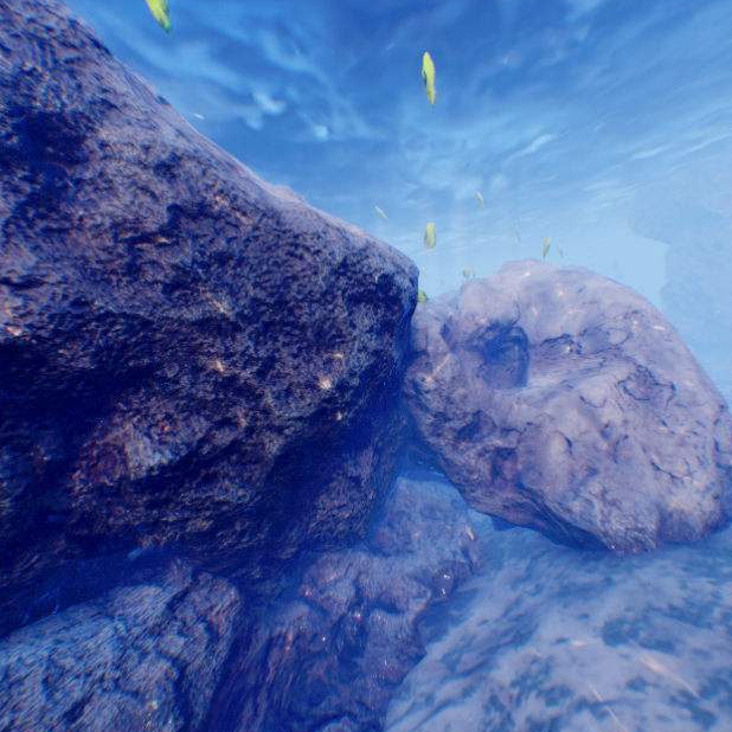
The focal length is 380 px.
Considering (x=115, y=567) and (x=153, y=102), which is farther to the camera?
(x=115, y=567)

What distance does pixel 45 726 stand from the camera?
3.28 metres

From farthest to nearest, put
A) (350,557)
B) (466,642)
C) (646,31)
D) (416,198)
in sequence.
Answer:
(416,198) → (646,31) → (350,557) → (466,642)

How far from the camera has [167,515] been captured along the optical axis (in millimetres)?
3937

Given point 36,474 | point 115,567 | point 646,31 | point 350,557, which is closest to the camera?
point 36,474

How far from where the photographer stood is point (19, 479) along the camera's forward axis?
319 cm

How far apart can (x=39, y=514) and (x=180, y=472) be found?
3.84 feet

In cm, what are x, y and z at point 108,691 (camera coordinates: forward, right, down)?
(366, -249, 314)

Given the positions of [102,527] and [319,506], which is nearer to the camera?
[102,527]

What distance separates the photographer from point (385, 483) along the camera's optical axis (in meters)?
7.42

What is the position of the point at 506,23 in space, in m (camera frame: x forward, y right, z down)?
(9.61, 3.54, -8.65)

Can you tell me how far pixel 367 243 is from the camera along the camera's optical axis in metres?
4.98

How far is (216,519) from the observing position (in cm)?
425

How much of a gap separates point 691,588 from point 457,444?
3.63m

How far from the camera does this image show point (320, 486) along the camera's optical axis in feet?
19.2

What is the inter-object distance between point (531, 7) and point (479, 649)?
44.6 ft

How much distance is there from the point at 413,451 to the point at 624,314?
529 centimetres

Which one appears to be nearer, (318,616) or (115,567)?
(115,567)

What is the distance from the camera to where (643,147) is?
20.2 metres

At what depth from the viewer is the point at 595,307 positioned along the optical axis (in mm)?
8114

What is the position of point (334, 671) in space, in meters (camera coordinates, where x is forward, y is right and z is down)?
(6.30, -0.52, 5.11)

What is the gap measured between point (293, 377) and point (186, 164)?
8.02 feet

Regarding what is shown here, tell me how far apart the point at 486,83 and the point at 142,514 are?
14576 mm
